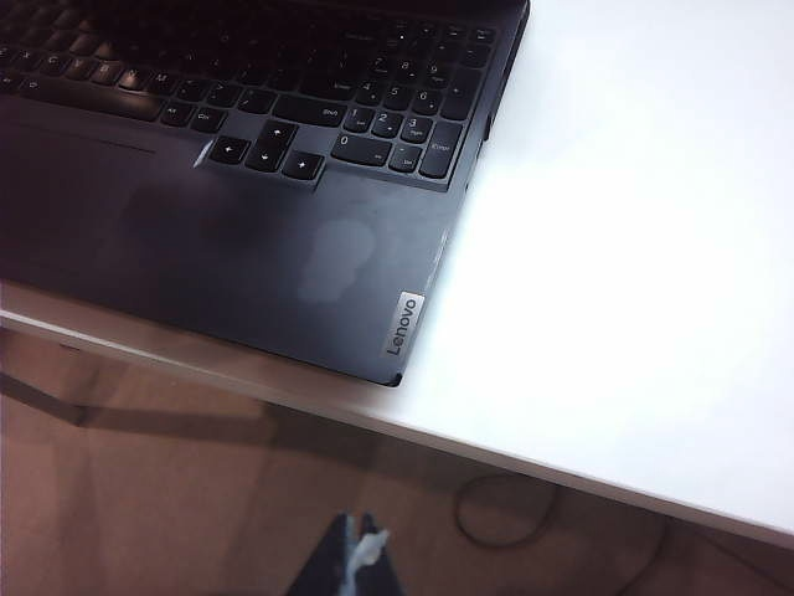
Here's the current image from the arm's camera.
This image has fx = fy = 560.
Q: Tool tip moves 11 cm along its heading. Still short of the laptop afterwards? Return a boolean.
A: True
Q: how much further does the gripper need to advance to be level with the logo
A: 14.0 cm
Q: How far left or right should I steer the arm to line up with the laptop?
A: 8.0 cm left
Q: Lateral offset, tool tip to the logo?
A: 0.8 cm right
